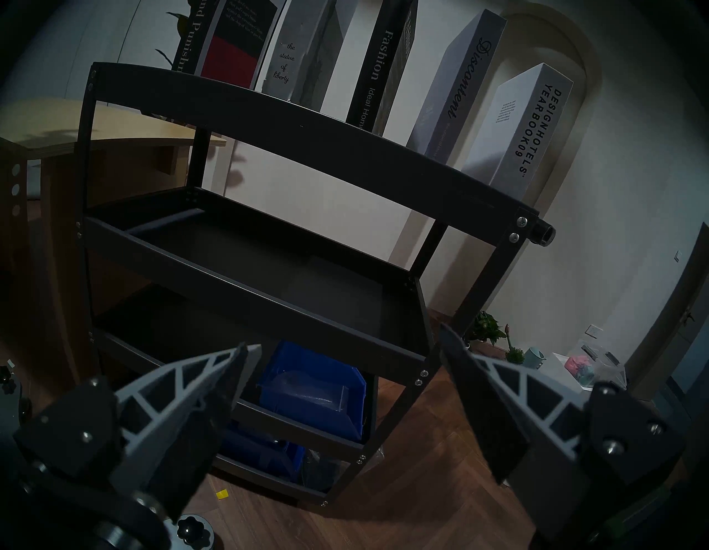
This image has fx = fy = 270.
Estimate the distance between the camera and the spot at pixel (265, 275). 0.547 m
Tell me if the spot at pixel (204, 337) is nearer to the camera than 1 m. yes
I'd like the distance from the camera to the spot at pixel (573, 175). 1.443 m
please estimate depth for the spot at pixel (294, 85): 0.300 m
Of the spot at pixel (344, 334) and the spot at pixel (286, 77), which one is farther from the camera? the spot at pixel (344, 334)
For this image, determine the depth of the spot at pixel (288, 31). 0.273 m
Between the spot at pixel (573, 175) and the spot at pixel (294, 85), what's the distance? 1.873 m
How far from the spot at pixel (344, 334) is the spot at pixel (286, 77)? 0.342 m
